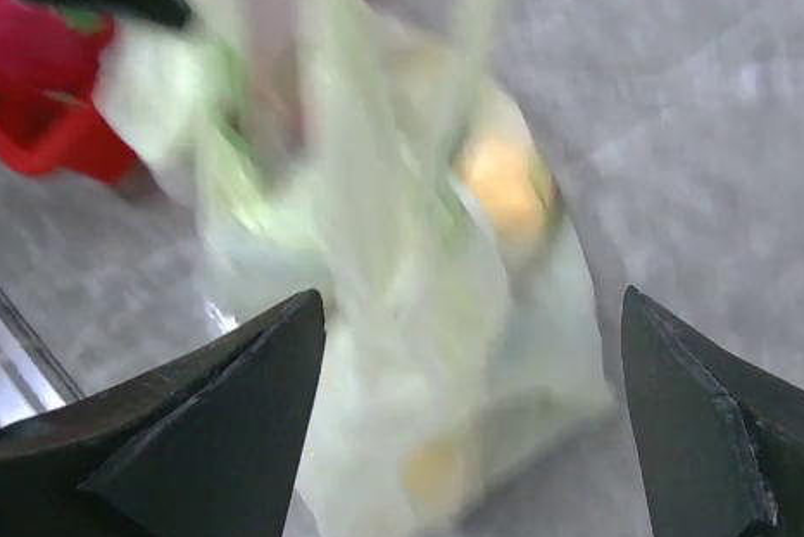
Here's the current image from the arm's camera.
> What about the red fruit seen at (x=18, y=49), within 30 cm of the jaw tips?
Nope
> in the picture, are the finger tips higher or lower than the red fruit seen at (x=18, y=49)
Lower
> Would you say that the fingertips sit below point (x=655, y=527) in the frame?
Nope
